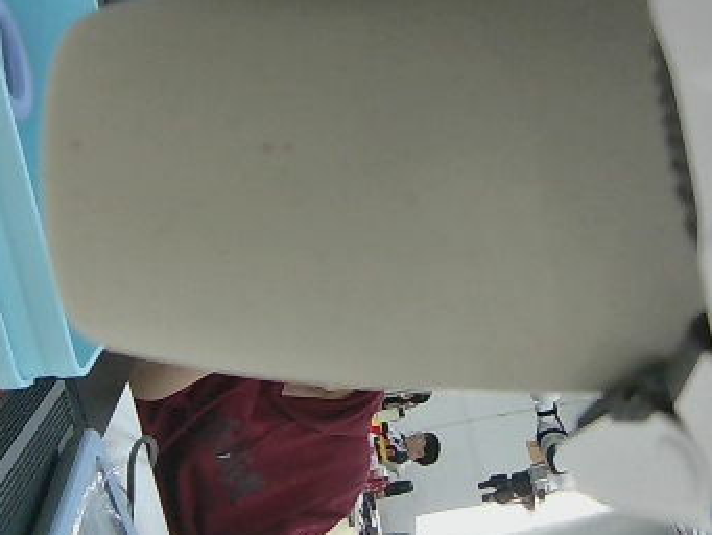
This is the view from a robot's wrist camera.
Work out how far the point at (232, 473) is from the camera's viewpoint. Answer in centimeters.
~167.9 cm
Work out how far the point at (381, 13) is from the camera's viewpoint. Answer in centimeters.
~12.0 cm
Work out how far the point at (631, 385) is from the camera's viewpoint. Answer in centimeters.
~11.8 cm
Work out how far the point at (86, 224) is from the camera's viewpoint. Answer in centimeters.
~14.1 cm
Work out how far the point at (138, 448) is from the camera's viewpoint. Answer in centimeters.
~124.2 cm
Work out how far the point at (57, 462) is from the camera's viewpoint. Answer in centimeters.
~86.3 cm
